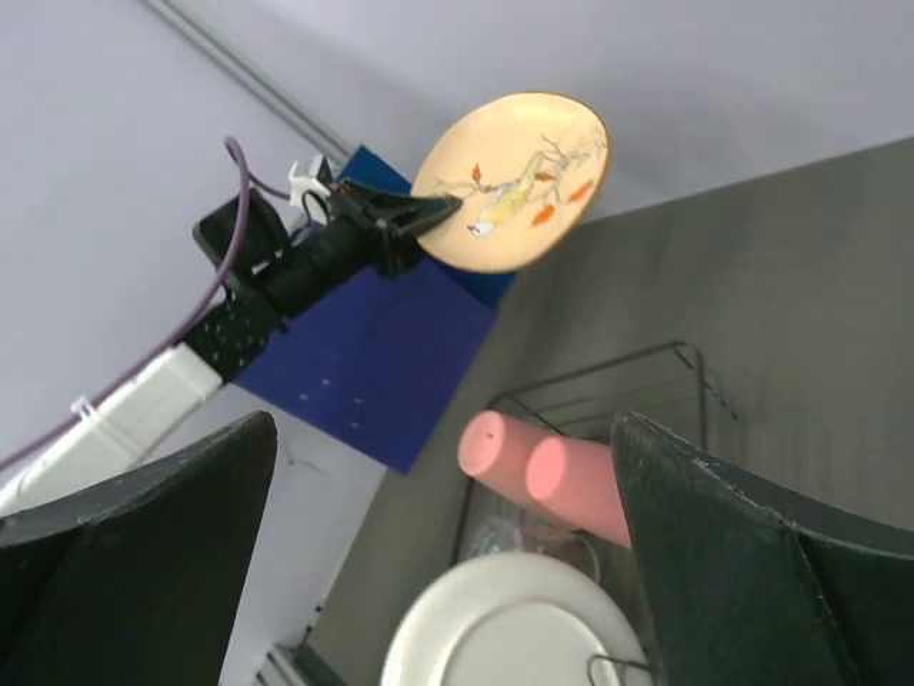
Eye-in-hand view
need width of the tan plate located at (x=524, y=160)
Give it in m.
Roughly 0.197 m
How far off is the white plate located at (x=509, y=618) from whoever took this picture, in m?
Roughly 0.397 m
distance from camera to the pink cup located at (x=569, y=470), in m?
Roughly 0.434 m
